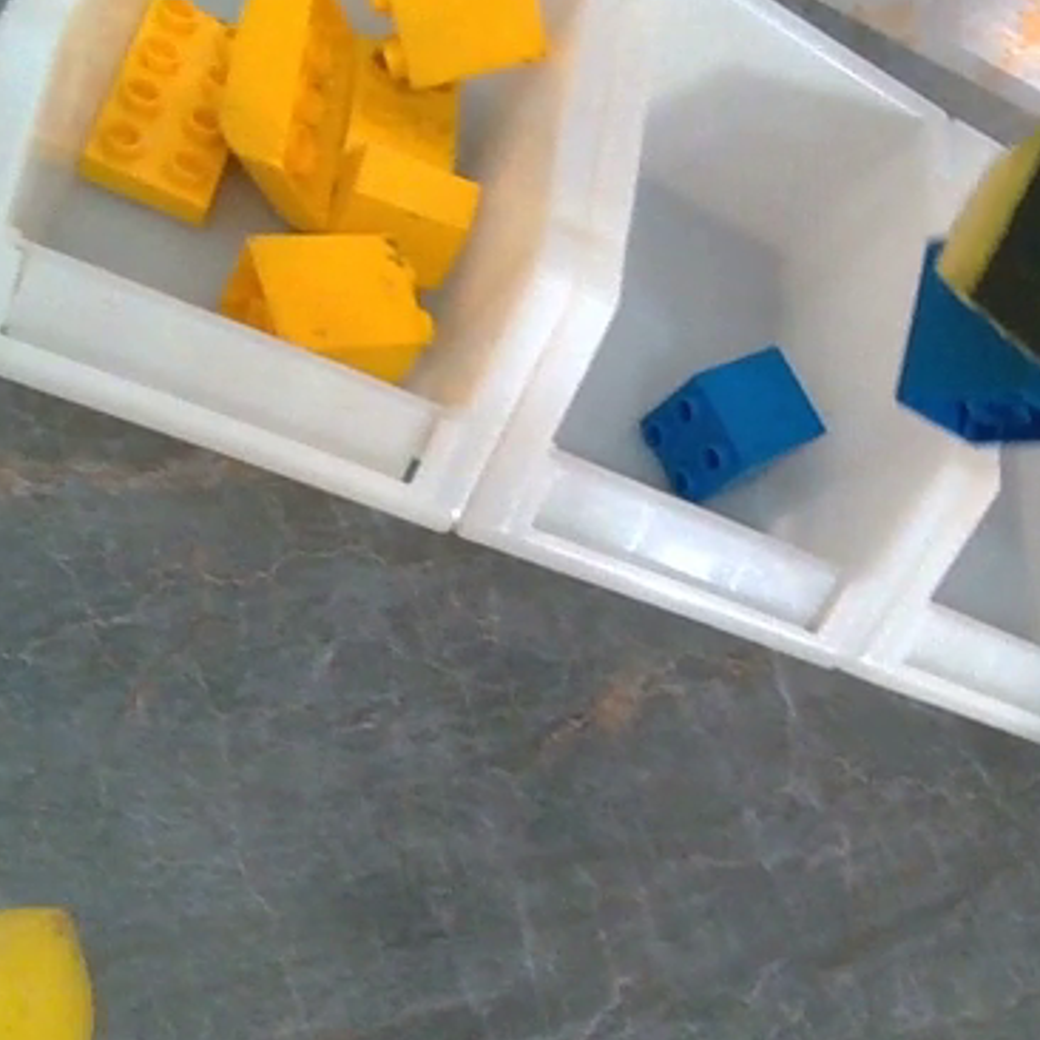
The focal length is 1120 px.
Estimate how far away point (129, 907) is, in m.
0.23
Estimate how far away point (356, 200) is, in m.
0.28
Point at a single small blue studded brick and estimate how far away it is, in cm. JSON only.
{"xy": [731, 421], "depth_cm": 32.4}
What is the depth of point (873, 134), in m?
0.36
